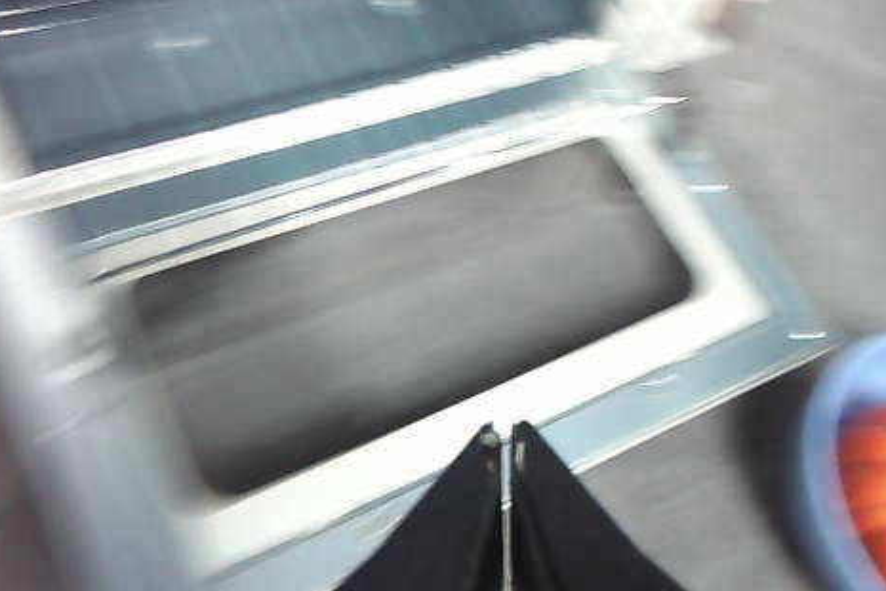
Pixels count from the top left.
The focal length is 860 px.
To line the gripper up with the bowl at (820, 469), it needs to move 11.9 centimeters right.
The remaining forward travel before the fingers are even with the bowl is 17.7 centimeters.
